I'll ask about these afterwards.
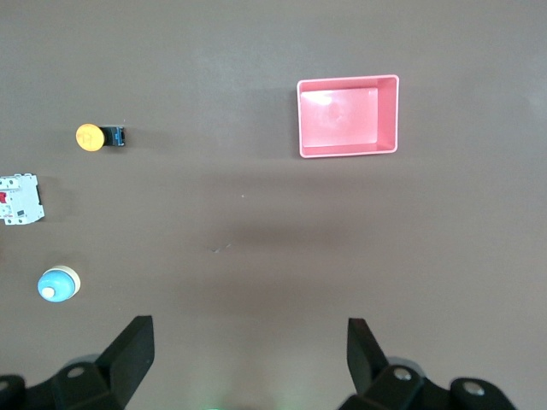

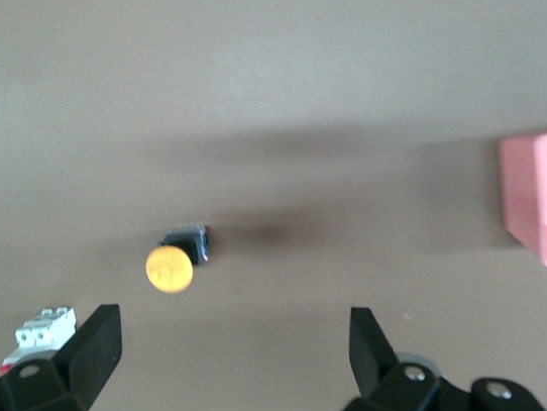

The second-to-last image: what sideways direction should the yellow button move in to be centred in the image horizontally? right
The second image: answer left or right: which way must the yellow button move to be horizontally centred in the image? right
